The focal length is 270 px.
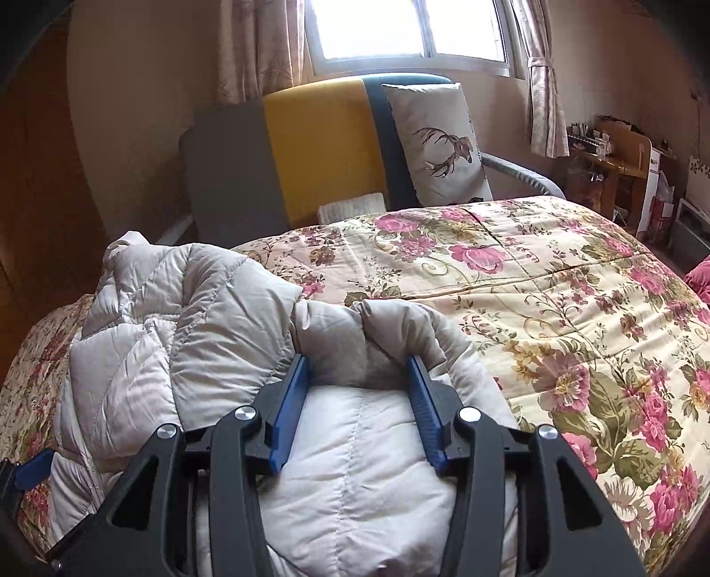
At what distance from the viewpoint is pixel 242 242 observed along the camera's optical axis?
0.98 meters

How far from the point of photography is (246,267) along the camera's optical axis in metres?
0.15

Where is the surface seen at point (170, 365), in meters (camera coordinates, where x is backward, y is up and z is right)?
(-0.107, -0.032, -0.088)

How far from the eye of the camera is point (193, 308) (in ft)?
0.42

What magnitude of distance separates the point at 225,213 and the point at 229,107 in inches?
17.22

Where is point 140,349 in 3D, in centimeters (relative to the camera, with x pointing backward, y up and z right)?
(-10.6, -2.6, -10.9)

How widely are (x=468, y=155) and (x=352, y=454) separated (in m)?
1.03

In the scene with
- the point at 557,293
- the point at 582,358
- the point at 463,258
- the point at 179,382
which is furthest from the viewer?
the point at 463,258

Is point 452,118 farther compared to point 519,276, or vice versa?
point 452,118

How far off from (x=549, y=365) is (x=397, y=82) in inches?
42.78

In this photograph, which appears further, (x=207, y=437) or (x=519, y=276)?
(x=519, y=276)

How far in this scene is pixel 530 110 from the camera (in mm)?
1038

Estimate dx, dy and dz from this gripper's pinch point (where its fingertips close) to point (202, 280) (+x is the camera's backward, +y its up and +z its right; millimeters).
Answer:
(-11, 47, -89)

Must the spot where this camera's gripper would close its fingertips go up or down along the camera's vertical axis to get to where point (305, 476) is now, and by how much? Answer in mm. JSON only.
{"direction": "down", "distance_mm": 19}

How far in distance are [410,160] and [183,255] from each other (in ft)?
2.99

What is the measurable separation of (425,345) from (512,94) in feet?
5.70

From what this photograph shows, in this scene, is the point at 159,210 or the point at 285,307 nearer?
the point at 285,307

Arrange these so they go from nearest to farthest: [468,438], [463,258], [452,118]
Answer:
[468,438], [463,258], [452,118]

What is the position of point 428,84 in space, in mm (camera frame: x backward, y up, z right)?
(-763, 801, 279)

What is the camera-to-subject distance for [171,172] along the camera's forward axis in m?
1.01

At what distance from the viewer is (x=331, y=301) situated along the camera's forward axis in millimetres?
291

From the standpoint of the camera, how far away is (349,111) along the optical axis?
2.737 ft

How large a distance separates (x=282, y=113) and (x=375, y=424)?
1.06 m

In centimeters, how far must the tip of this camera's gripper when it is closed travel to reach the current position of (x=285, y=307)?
4.9

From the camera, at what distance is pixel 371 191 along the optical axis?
0.96 meters

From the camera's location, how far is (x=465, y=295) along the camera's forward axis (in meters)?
0.26

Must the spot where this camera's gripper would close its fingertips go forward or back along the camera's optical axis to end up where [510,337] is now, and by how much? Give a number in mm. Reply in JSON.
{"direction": "forward", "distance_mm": 81}
